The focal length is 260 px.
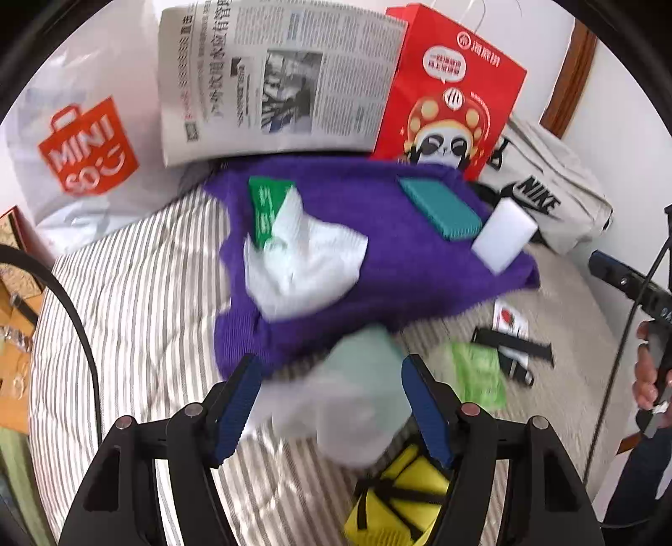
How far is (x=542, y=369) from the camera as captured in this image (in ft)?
0.693

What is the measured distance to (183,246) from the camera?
0.221 m

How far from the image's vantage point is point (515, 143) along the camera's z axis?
31.4cm

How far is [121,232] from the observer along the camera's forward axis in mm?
215

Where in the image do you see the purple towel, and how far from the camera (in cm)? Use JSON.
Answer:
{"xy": [403, 261], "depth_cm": 25.2}

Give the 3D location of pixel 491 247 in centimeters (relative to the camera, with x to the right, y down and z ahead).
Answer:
(19.3, -5.4, 26.7)

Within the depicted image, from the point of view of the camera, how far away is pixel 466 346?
0.183 metres

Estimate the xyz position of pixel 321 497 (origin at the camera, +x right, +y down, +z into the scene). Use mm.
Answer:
(-6, 133, 127)

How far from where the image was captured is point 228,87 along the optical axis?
0.185m

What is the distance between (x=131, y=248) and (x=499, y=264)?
1.380 feet

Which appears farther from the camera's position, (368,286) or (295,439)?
(368,286)

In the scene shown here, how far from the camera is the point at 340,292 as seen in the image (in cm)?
18.9

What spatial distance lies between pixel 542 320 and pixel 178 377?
1.314ft

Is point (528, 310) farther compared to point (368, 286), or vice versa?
point (528, 310)

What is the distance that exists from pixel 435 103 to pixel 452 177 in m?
0.124

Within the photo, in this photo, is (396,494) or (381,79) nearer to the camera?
(396,494)

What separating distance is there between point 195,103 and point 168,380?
24.1cm

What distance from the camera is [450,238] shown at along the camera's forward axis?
279mm
